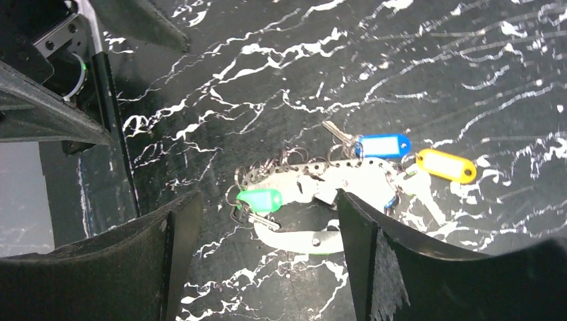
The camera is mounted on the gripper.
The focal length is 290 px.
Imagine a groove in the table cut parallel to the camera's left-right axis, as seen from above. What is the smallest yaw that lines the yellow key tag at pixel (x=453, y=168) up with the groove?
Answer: Roughly 21 deg.
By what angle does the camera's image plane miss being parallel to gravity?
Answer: Roughly 71 deg.
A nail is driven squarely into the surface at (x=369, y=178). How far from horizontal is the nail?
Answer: Roughly 87 deg.
